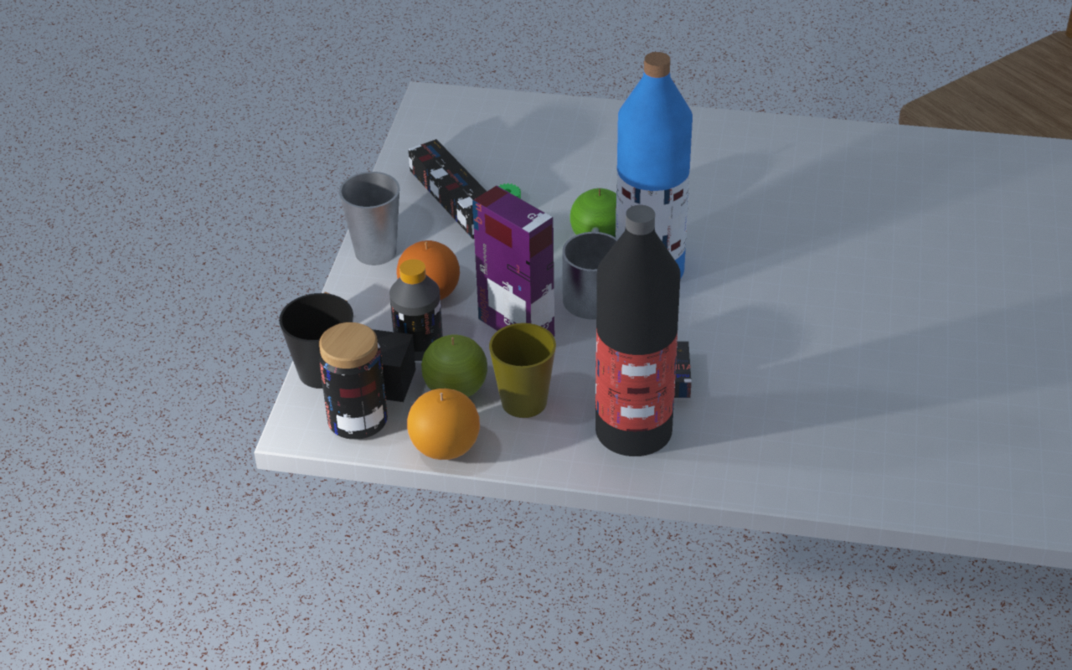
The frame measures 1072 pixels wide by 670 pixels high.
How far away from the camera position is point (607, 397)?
1882 millimetres

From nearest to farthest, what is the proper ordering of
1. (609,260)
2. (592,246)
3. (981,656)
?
(609,260) → (592,246) → (981,656)

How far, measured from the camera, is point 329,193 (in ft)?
10.948

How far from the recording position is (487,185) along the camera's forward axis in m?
2.305

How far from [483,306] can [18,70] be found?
198.7 cm

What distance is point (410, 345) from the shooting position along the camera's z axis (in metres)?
1.996

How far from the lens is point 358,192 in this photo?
2171 millimetres

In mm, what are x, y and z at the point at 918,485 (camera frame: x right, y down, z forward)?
(421, 166, 1885)

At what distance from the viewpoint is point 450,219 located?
2251mm

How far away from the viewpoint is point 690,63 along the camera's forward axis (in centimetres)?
365.7

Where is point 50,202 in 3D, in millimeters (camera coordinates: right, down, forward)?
(-944, -258, 3330)

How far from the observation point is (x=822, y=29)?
3.748 metres

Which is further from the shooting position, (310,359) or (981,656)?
(981,656)

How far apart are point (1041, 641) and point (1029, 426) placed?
0.674 metres

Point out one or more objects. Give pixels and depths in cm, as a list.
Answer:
- bottle [416, 306]: 199.2 cm

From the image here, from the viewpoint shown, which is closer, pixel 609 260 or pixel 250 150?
pixel 609 260

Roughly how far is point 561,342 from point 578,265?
0.379ft

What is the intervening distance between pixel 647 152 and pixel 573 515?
863 millimetres
